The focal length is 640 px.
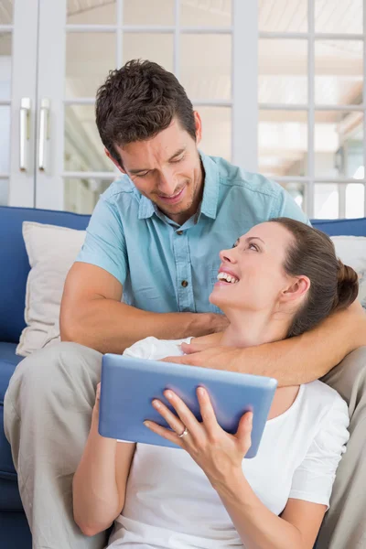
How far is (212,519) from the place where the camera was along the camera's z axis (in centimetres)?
113

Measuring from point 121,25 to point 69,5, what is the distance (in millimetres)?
802

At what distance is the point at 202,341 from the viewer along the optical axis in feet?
4.52

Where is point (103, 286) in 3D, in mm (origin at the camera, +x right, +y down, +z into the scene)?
(-217, 34, 1759)

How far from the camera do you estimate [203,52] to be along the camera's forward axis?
22.0 feet

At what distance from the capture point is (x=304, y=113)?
9273 mm

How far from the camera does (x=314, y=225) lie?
238 cm

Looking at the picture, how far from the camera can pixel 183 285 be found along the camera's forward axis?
1786 millimetres

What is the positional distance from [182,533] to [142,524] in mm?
76

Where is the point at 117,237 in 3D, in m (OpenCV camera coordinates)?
(-0.19, -0.11, 1.82)

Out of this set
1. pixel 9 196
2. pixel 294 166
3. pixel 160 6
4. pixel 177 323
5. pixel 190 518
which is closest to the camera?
pixel 190 518

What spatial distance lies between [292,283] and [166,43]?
6.58 m

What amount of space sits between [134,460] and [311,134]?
234cm

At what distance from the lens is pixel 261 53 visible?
24.8 ft

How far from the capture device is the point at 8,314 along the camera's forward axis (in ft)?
7.58

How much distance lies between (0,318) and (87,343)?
80 centimetres

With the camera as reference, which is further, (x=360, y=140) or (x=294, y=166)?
(x=294, y=166)

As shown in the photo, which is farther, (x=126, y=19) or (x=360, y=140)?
(x=360, y=140)

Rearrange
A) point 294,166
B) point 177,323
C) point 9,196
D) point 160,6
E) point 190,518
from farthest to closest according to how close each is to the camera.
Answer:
1. point 294,166
2. point 160,6
3. point 9,196
4. point 177,323
5. point 190,518

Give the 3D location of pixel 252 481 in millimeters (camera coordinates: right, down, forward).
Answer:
(122, 366, 1131)

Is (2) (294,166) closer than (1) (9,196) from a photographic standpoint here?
No

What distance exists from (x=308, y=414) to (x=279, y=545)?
26 centimetres

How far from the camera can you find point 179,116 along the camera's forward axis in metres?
1.58
